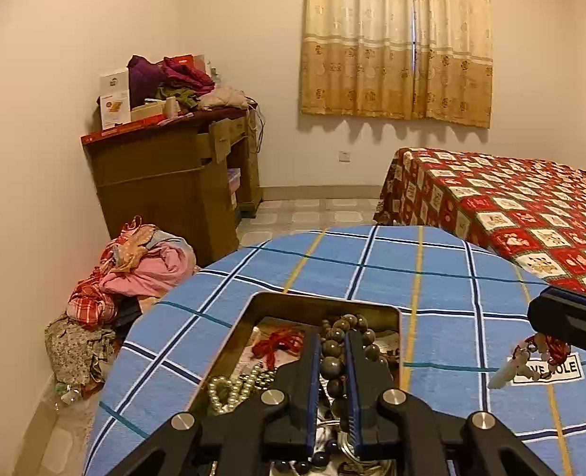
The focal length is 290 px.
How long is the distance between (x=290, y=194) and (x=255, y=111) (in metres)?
0.717

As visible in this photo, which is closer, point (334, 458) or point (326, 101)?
point (334, 458)

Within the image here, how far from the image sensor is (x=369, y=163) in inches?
85.77

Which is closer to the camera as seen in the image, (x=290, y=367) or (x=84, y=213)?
(x=290, y=367)

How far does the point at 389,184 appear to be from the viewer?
4.679 feet

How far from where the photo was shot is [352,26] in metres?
1.635

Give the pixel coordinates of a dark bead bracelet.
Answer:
(332,367)

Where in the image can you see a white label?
(571, 369)

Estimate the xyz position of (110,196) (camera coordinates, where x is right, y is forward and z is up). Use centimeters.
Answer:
(-84.8, 115.4, 20.6)

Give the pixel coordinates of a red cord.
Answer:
(279, 341)

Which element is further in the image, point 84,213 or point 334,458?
point 84,213

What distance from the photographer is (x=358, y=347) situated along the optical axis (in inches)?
3.93

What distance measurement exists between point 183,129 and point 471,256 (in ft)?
3.424

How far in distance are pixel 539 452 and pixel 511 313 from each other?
181 millimetres

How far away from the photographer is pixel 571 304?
7.8cm

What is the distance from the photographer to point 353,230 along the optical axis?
0.476 metres

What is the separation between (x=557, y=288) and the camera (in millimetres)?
96

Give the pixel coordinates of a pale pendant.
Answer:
(509,370)

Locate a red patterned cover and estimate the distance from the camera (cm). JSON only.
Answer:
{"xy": [564, 223], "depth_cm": 48.7}

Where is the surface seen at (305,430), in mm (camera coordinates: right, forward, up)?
(2, 65, -50)

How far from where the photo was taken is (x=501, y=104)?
1.729 m

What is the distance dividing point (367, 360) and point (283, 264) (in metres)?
0.312

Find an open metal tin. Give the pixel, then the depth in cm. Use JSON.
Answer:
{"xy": [326, 303], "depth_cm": 27.6}
